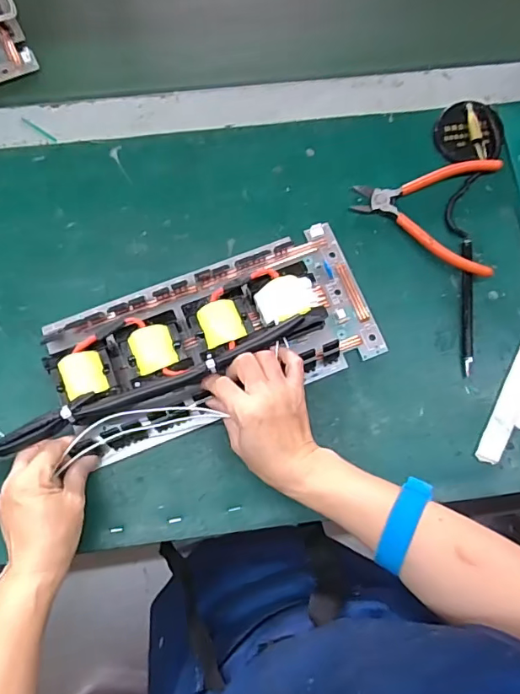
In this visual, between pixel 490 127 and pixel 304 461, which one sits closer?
pixel 304 461

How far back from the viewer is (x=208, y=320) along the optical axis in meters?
0.419

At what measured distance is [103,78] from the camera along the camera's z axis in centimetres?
53.7

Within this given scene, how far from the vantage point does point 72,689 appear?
1043 millimetres

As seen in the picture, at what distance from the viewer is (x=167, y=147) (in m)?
0.505

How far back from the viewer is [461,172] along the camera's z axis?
501 mm

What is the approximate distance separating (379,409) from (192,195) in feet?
0.902

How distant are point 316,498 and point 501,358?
8.99 inches

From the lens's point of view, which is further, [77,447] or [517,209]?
[517,209]

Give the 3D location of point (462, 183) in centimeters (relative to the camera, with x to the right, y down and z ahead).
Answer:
(20.3, -16.4, 50.1)

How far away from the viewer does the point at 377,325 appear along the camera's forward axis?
46.7cm

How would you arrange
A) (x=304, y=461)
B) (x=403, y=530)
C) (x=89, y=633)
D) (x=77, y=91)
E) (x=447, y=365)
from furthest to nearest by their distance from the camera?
(x=89, y=633)
(x=77, y=91)
(x=447, y=365)
(x=304, y=461)
(x=403, y=530)

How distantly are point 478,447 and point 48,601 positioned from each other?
1.200 ft

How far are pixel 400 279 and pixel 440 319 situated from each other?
2.10 inches

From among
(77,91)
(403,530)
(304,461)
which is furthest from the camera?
(77,91)

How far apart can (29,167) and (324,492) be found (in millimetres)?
415

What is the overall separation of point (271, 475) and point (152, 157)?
1.092 ft

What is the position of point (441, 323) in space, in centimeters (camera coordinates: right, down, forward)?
(17.3, -2.2, 47.4)

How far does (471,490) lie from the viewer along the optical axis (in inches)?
17.11

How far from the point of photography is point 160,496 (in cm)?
42.9

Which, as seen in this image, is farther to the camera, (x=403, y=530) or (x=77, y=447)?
(x=77, y=447)

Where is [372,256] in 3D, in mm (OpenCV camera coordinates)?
(110, -87, 485)

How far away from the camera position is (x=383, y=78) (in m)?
0.535
